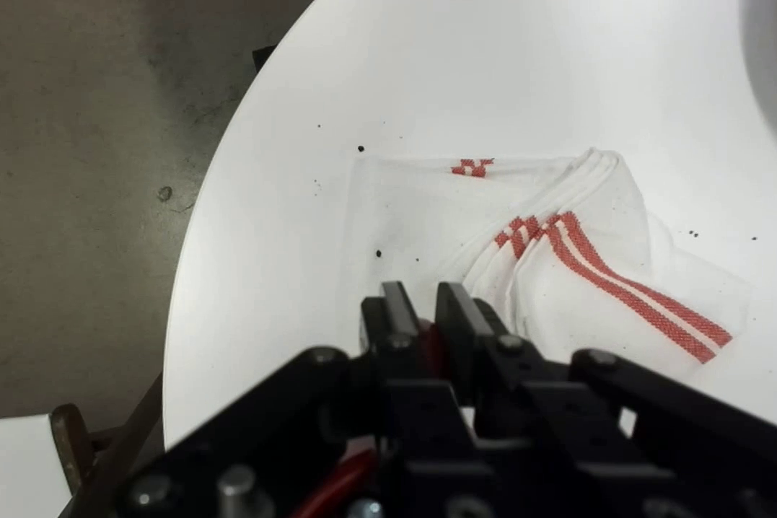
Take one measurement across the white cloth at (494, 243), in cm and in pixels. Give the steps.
Real size ≈ 26.4 cm
Opposite edges: (346, 222), (733, 277)
Apparent size = √((733 - 346)² + (277 - 222)²) = 391 px
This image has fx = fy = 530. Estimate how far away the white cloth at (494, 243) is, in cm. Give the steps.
Depth = focal length × real size / apparent size = 530 × 26.4 / 391 = 35.8 cm
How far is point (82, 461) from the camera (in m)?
0.72
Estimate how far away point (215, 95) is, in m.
1.14
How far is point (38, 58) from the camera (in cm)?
114.7
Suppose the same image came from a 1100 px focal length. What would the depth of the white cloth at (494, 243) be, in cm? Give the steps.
Depth = focal length × real size / apparent size = 1100 × 26.4 / 391 = 74.3 cm
